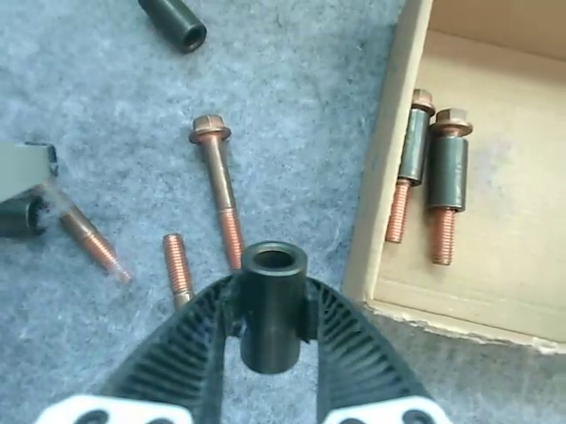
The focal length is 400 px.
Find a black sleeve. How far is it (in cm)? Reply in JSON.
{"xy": [273, 305], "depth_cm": 11.0}
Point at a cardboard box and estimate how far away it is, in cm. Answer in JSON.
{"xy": [389, 168], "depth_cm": 15.2}
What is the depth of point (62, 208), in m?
0.189
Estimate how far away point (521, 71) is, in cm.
21.7
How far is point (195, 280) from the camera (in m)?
0.193
